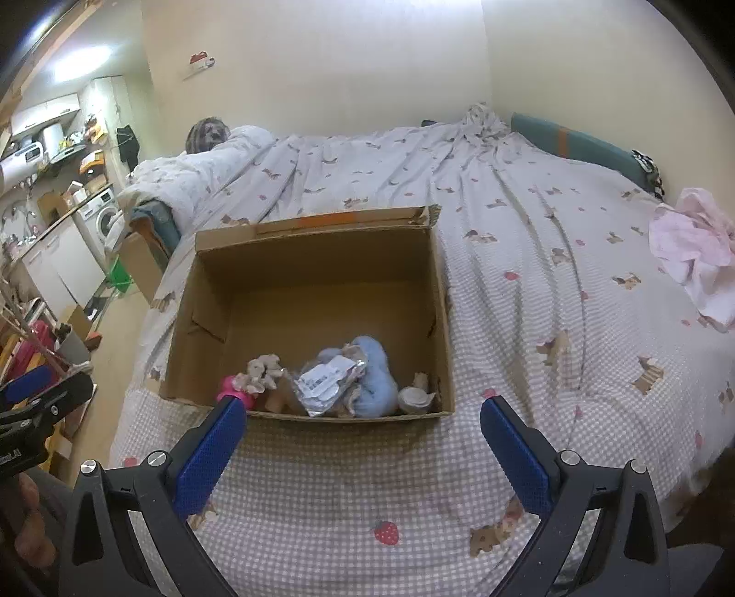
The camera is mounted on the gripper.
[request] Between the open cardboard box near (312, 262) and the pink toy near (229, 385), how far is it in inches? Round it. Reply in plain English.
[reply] The 3D distance between the pink toy near (229, 385) and the open cardboard box near (312, 262) comes to 7 inches.
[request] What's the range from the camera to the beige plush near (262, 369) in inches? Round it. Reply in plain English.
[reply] The estimated depth of the beige plush near (262, 369) from the camera is 12 inches.
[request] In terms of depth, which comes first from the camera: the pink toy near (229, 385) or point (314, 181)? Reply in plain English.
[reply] Of the pink toy near (229, 385) and point (314, 181), the shallower in depth is the pink toy near (229, 385).
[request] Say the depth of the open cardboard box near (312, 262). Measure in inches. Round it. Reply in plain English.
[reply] From where the picture was taken, the open cardboard box near (312, 262) is about 13 inches away.
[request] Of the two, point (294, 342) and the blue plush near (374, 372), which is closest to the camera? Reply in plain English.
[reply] Measured from the camera, the closer of point (294, 342) and the blue plush near (374, 372) is the blue plush near (374, 372).
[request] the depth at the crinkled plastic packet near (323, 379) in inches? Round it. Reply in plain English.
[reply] The camera depth at the crinkled plastic packet near (323, 379) is 10 inches.
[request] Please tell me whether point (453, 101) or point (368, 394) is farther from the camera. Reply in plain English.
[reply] Of the two, point (453, 101) and point (368, 394), the farther is point (453, 101).
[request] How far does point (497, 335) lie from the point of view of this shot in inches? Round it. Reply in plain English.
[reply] In this image, the depth of point (497, 335) is roughly 13 inches.
